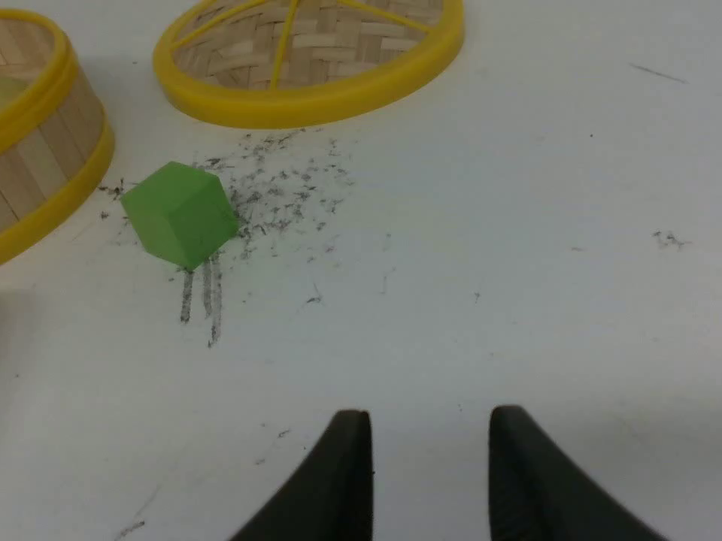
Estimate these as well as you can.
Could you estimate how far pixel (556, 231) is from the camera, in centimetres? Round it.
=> Roughly 29 cm
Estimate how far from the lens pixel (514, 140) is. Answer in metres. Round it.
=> Roughly 0.34 m
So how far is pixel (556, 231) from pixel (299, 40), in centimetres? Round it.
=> Roughly 21 cm
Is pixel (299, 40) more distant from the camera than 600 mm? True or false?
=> False
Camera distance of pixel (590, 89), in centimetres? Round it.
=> Roughly 36 cm
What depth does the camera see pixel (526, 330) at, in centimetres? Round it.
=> Roughly 25 cm
